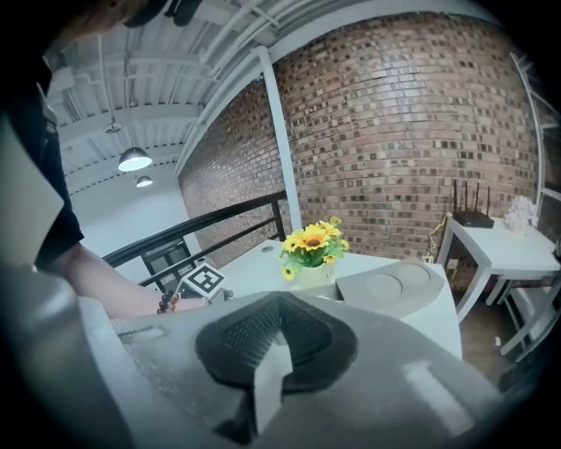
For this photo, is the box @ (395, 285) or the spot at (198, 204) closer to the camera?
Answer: the box @ (395, 285)
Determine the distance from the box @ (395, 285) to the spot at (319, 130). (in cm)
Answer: 112.7 cm
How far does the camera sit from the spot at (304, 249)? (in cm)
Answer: 33.6 cm
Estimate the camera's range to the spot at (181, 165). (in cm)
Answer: 307.1 cm
